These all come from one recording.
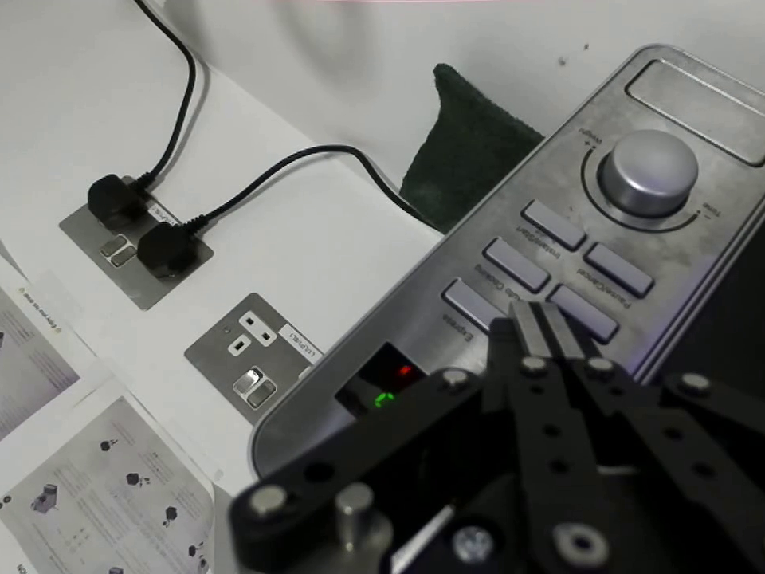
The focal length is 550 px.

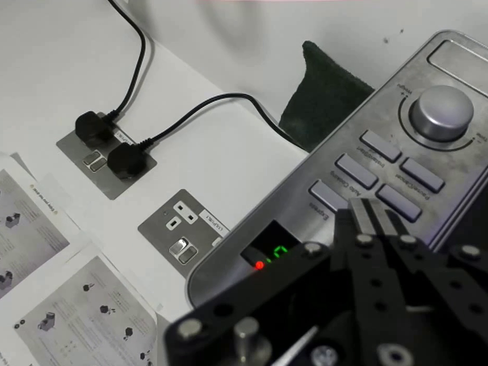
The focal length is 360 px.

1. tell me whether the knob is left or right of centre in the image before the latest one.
right
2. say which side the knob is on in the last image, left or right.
right
